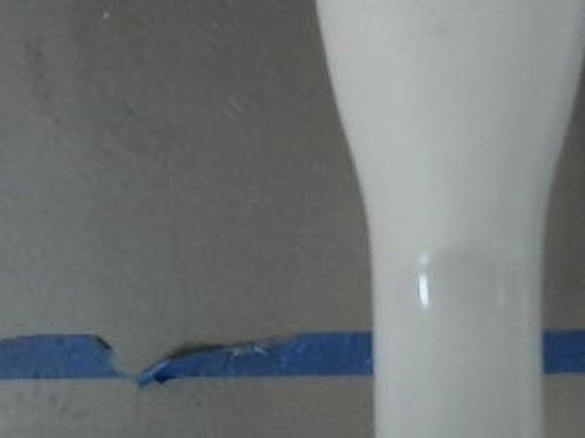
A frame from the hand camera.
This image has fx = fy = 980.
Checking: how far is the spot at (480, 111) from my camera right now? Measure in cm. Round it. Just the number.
12
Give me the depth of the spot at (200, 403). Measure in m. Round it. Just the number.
0.21
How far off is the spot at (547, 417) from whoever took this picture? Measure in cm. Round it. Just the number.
20
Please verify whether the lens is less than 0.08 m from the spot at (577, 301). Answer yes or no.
No.
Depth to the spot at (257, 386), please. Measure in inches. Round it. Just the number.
8
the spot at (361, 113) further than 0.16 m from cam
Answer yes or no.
No.
